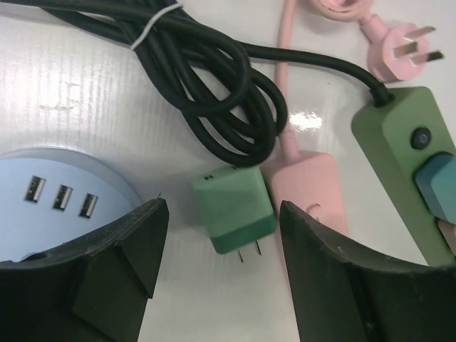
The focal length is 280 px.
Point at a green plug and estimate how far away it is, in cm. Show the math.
Location: (231, 194)
Edges: (223, 167), (248, 244)
Size in the image = sqrt((248 - 223)**2 + (244 - 167)**2) = 81 px
Real size ~ 4.8 cm
Distance = focal length * real size / size in the image = 280 * 4.8 / 81 = 16.6 cm
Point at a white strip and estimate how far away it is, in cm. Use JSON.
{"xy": [162, 12], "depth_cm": 12.3}
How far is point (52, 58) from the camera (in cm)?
14.1
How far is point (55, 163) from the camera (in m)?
0.13
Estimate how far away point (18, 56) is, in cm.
13.7
